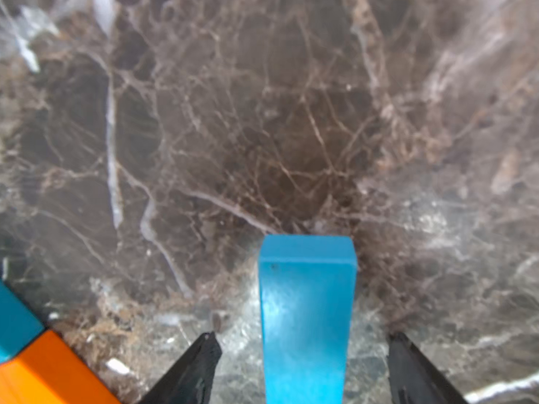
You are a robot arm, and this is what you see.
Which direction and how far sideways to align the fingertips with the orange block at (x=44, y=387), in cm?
left 10.1
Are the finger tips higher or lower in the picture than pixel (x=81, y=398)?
higher
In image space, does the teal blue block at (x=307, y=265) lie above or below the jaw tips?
above
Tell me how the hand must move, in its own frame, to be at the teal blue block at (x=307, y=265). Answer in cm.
right 0.1, then up 4.4, then back 0.8
